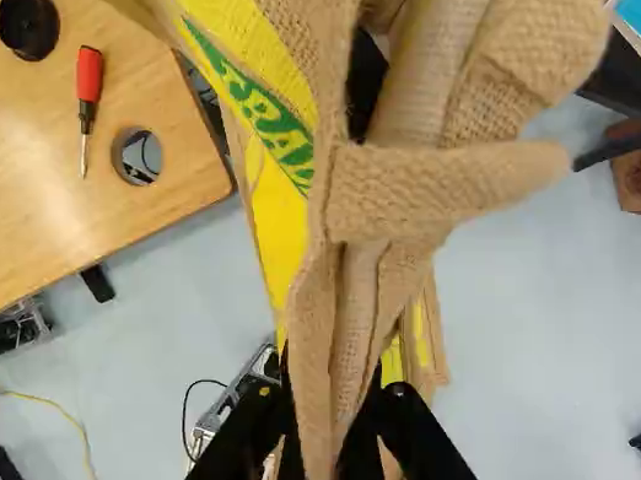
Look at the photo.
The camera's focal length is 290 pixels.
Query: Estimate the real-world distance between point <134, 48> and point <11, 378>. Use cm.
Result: Approximately 183.1 cm.
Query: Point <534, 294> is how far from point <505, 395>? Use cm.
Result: Approximately 41.7 cm.
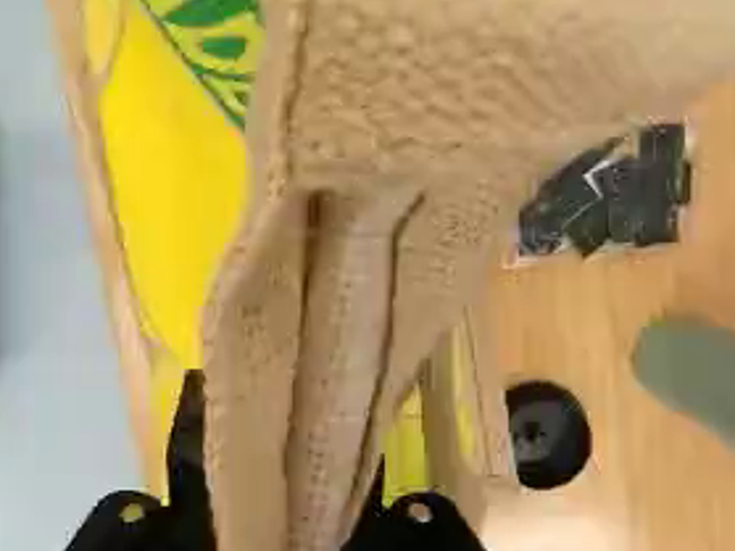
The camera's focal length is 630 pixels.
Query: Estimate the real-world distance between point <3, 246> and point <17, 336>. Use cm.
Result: Approximately 17.5 cm.
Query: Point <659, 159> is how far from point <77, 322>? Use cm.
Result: Approximately 101.8 cm.
